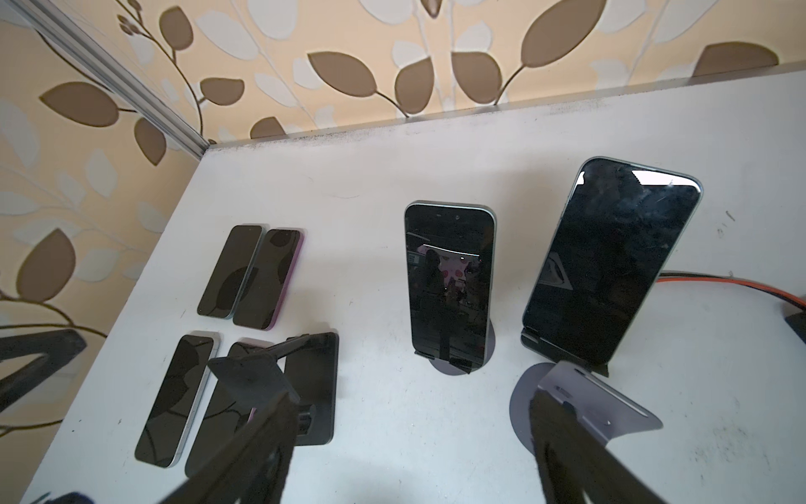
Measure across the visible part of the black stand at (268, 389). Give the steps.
Actual span ≈ 11.2 cm
Edges: (228, 391), (335, 388)
Apparent span = √((335 − 228)² + (391 − 388)²) = 107 px
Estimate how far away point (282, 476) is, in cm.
8.9
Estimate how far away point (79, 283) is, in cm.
47.8
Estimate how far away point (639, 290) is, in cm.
20.7
